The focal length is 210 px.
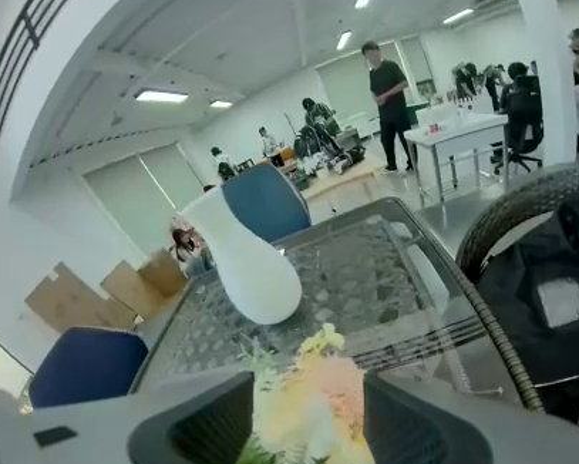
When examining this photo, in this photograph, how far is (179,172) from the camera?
5.378m

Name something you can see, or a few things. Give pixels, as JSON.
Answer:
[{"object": "blooms", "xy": [306, 443]}]

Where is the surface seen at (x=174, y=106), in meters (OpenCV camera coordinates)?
(-2.400, -2.702, 4.098)

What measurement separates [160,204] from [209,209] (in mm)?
4944

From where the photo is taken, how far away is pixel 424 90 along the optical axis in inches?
208.48

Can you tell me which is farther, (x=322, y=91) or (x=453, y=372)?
(x=322, y=91)

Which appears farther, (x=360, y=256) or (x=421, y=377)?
(x=360, y=256)

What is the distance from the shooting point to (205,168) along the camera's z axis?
6143mm

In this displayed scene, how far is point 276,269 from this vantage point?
0.280 metres

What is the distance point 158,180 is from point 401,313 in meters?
5.484

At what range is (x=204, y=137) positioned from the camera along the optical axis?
5941mm

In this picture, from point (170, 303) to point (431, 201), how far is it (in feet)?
11.552

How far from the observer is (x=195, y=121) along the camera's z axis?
5795mm

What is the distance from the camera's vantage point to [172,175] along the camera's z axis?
5054 millimetres

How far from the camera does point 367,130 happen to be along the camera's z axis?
19.235 feet

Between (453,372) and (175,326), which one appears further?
(175,326)

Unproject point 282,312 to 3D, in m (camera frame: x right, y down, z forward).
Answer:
(-0.011, 0.112, 0.286)

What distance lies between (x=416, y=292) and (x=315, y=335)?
0.474 ft
